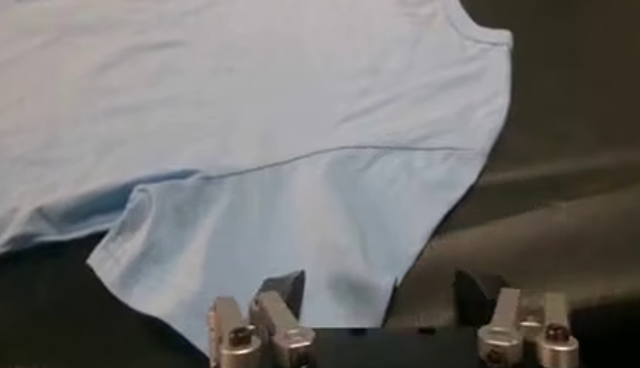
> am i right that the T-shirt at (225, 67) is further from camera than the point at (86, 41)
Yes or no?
No
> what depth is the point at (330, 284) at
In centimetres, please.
24.4cm
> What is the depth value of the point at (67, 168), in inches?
13.5in
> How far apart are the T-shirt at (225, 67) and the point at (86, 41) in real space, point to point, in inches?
6.6in
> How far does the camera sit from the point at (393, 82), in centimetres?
35.3cm
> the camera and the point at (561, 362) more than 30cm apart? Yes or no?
No
